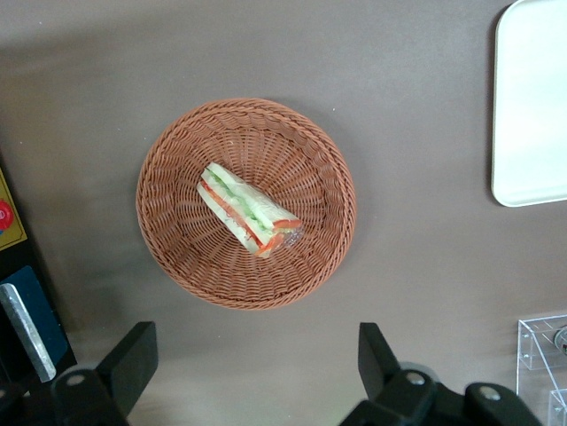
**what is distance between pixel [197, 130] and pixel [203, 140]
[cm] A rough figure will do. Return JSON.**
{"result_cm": 3}

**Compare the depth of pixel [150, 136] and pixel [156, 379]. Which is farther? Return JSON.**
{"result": "pixel [156, 379]"}

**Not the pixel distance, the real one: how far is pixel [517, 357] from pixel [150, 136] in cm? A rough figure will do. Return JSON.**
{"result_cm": 70}

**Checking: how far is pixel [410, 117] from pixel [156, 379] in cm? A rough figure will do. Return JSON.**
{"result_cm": 61}

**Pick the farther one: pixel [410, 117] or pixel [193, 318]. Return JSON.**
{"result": "pixel [193, 318]"}

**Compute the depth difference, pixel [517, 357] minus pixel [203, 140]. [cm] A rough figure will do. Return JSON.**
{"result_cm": 12}

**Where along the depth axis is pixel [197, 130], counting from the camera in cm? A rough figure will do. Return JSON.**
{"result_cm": 44}

